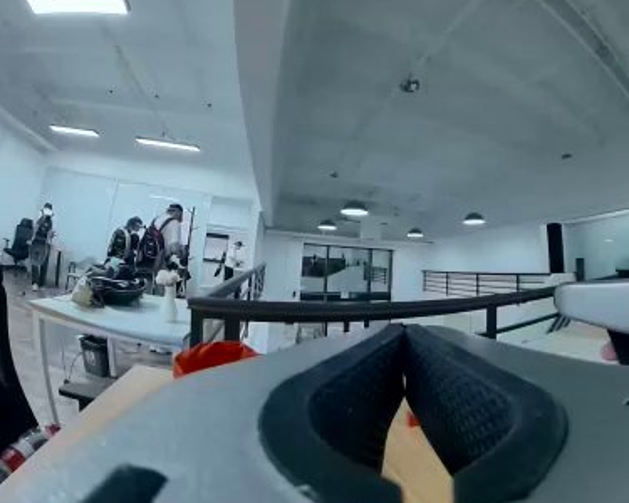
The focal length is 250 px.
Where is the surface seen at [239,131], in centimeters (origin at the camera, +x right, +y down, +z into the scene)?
(-160.1, -228.5, 482.0)

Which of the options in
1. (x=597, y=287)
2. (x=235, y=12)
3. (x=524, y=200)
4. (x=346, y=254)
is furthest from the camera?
(x=346, y=254)

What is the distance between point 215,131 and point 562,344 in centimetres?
598.1

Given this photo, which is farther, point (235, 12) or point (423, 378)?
point (235, 12)

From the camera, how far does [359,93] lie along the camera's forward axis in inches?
117.71

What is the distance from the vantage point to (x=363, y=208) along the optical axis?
463.4 centimetres

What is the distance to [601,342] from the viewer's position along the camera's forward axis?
0.790m

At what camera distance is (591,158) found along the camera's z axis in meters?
2.673

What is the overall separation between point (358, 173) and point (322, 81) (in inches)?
105.91

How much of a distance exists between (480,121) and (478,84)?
0.873 m

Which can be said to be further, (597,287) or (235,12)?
(235,12)

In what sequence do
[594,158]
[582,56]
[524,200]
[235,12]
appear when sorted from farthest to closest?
[524,200], [594,158], [582,56], [235,12]

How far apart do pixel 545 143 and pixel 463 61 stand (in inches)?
103.34

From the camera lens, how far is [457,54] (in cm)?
192.0

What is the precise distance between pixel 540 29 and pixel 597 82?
1373 millimetres

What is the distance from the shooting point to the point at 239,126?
15.292 ft

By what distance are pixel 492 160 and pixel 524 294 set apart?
3.910 meters

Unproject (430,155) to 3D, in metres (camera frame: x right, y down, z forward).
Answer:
(2.145, -1.828, 4.211)

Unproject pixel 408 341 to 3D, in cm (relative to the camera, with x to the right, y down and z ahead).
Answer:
(3.8, 4.0, 10.4)

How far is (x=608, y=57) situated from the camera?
942 mm

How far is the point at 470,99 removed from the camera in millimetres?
2549

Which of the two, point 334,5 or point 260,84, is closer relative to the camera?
point 260,84

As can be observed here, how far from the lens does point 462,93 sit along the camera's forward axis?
2.486 m
